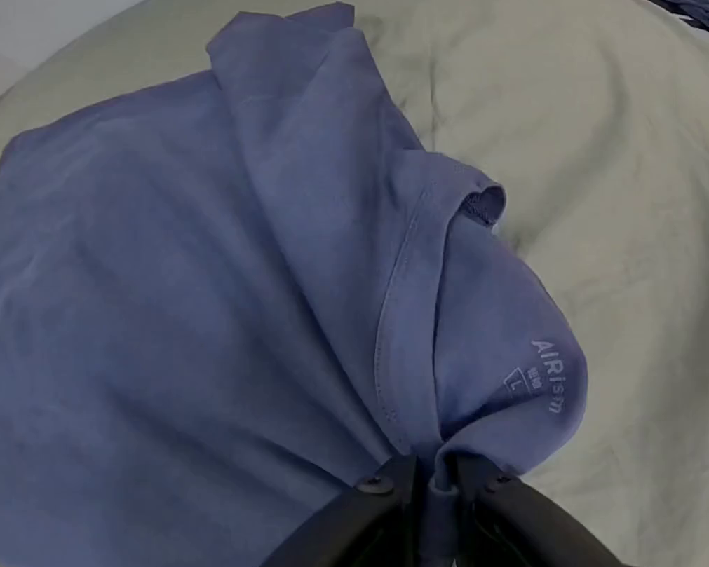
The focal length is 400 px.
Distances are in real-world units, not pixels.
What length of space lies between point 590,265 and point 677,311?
0.131ft

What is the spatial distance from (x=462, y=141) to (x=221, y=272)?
132 millimetres

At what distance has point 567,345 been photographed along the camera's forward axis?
107 millimetres

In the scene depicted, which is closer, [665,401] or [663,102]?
[665,401]

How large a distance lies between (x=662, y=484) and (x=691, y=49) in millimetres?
360

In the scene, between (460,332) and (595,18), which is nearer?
(460,332)

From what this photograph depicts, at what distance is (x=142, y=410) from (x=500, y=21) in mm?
360

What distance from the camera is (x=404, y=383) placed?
0.119m

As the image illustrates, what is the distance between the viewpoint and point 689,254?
0.126 meters

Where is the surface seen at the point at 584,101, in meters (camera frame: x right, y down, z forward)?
(0.132, -0.111, 0.193)

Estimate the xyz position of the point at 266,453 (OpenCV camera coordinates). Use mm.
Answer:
(-33, 58, 131)

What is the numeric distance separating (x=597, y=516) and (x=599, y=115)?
0.205m

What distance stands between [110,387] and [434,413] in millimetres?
139

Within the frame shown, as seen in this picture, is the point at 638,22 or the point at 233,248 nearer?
the point at 233,248

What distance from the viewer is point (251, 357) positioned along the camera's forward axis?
0.152 m

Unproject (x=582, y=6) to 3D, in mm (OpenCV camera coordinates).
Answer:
(204, -275, 280)

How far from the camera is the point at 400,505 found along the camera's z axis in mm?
79

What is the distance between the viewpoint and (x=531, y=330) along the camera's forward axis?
0.111 meters

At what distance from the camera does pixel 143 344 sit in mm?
166

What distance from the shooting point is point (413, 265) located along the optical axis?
13.1 centimetres

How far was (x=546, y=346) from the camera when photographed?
10.8 cm

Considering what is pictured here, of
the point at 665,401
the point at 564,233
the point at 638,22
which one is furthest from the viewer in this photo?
the point at 638,22

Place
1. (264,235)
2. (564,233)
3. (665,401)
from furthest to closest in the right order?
1. (264,235)
2. (564,233)
3. (665,401)
